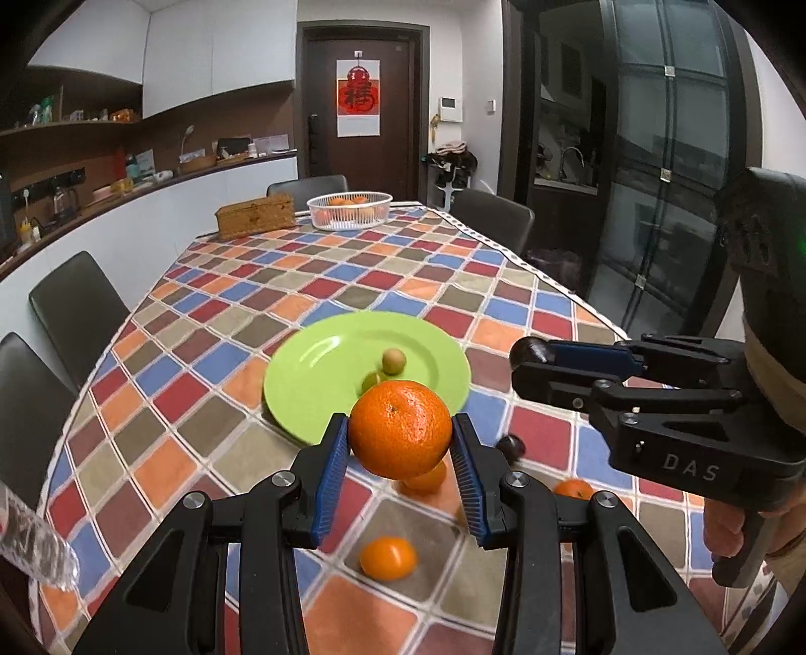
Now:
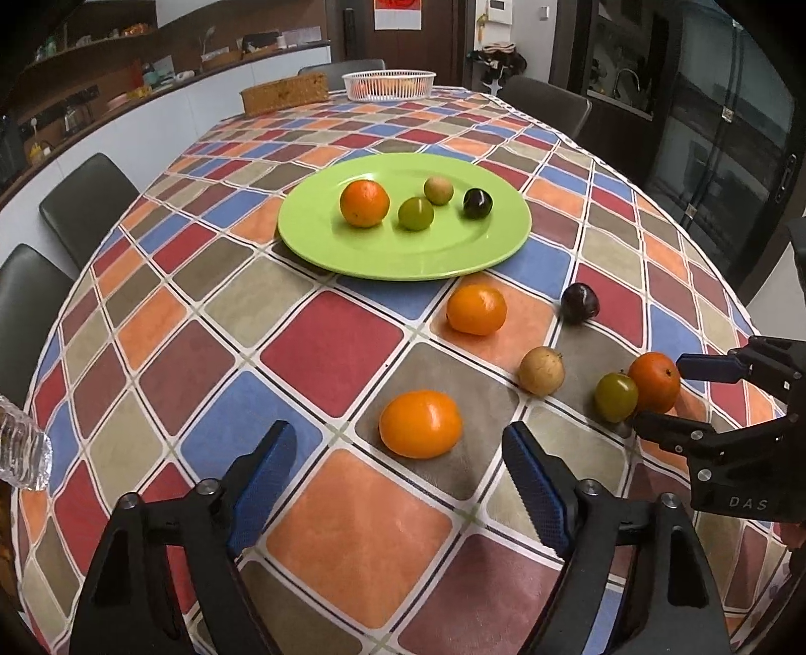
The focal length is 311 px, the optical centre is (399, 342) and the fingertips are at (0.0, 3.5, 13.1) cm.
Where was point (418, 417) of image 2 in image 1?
[385, 553]
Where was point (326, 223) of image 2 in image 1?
[303, 395]
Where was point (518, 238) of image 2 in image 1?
[460, 397]
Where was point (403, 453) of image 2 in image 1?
[378, 577]
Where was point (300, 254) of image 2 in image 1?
[286, 429]
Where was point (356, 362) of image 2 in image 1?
[338, 515]
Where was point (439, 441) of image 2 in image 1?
[401, 569]
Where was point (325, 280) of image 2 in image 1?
[308, 449]
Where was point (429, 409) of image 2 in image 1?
[393, 549]
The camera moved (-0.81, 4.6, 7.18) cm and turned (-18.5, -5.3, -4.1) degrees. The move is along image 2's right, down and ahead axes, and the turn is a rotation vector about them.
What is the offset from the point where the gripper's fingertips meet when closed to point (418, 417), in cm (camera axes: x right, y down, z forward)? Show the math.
In image 1: (385, 553)
Lens distortion: too large to triangulate
Estimated depth ≈ 12.9 cm
Right of the camera = (x - centre x) * depth / focal length = (418 - 399) * 12.9 / 311 = 0.8 cm
Down from the camera = (y - centre y) * depth / focal length = (417 - 342) * 12.9 / 311 = 3.1 cm
From the fingertips = (right, down, depth) - fingertips = (0.8, 3.1, 12.9) - (0.0, 3.5, 13.1) = (0.8, -0.4, -0.2) cm
Would closing now pinch that exact spot? yes
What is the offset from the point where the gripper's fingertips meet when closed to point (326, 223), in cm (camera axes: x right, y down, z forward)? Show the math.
In image 1: (303, 395)
Lens distortion: too large to triangulate
Estimated depth ≈ 24.5 cm
Right of the camera ≈ -6.2 cm
Down from the camera ≈ -10.1 cm
From the fingertips = (right, down, depth) - fingertips = (-6.2, -10.1, 24.5) - (0.0, 3.5, 13.1) = (-6.2, -13.6, 11.4) cm
Would closing now pinch that exact spot? no
